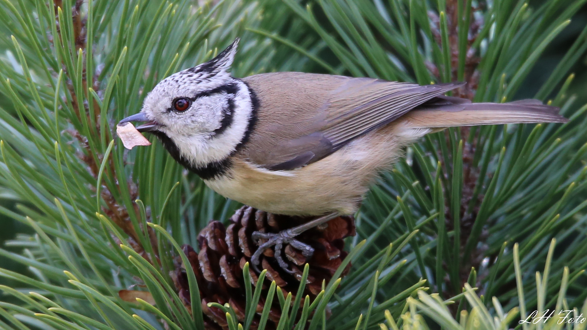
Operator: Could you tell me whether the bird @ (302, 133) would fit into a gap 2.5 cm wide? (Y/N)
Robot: N
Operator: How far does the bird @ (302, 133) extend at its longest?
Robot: 11.5 cm
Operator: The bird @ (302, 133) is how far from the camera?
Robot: 20.7 cm
